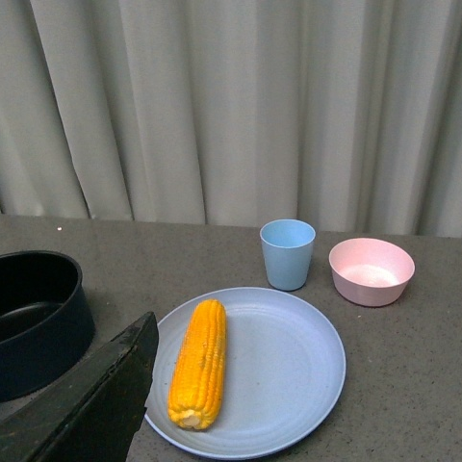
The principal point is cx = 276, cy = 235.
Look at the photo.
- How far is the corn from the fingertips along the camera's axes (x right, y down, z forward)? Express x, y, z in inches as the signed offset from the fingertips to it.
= (-3.3, 4.8, 10.0)
